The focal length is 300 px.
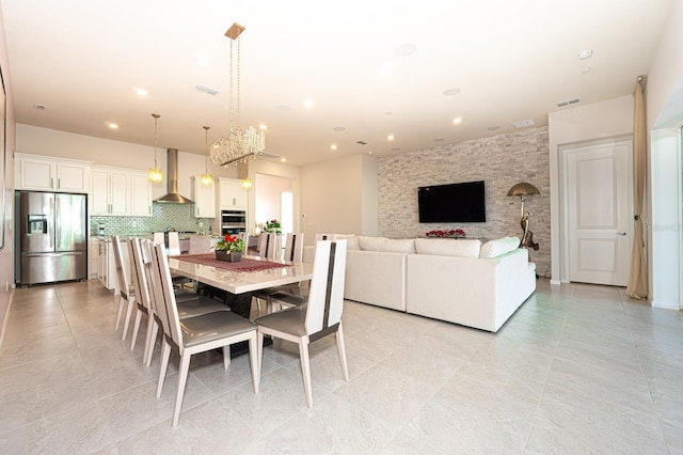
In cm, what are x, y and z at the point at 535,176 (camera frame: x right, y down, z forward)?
(389, -102, 597)

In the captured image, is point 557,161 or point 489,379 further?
point 557,161

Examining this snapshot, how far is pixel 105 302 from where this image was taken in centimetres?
414

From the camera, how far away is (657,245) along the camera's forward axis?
12.3 feet

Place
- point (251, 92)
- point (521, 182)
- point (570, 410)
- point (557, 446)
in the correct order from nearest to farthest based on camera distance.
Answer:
point (557, 446), point (570, 410), point (251, 92), point (521, 182)

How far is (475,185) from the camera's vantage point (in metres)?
6.62

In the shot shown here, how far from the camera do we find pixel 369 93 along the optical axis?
420cm

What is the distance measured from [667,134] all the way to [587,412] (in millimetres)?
3921

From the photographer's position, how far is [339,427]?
63.0 inches

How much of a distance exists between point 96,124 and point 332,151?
467 centimetres

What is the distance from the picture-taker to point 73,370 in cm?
225

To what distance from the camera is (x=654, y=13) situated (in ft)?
8.78

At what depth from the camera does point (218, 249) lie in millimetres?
3162

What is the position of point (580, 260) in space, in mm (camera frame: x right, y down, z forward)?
(4162, 568, 5184)

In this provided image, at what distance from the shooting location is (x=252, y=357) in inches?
76.4

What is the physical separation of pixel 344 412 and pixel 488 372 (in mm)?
1158

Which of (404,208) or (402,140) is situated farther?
(404,208)

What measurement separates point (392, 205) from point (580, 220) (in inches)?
161

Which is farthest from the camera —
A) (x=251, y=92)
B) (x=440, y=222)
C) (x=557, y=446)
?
(x=440, y=222)

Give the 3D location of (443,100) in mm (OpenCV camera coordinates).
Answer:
(1547, -1919, 4508)

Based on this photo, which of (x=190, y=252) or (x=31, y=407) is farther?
(x=190, y=252)

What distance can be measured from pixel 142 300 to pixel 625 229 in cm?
665

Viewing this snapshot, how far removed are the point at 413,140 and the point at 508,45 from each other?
11.6ft
